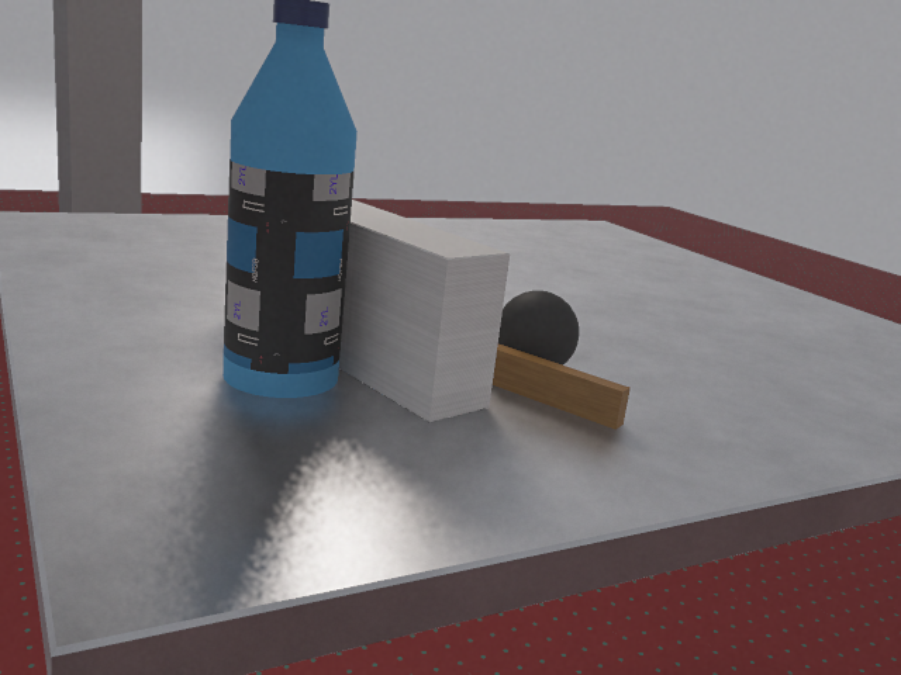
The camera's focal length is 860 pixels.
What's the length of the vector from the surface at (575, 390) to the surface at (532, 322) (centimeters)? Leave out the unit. 5.8
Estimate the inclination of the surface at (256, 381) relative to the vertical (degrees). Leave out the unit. 0
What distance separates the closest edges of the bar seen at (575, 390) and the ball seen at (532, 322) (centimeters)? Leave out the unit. 0.5
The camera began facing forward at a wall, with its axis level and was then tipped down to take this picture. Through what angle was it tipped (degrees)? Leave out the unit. 18
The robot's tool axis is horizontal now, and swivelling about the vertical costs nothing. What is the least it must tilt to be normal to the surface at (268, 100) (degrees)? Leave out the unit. 27
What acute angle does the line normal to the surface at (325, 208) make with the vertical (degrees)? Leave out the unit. 90
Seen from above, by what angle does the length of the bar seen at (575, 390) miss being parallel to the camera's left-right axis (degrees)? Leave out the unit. 36
